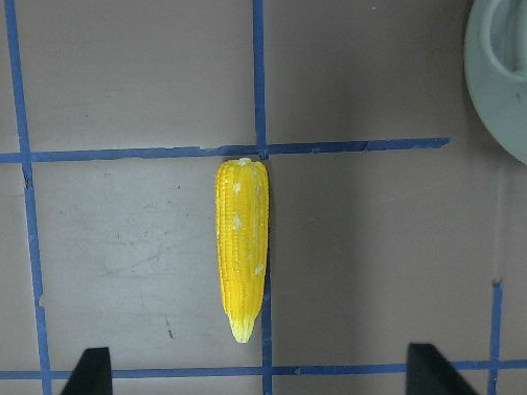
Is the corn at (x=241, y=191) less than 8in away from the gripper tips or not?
no
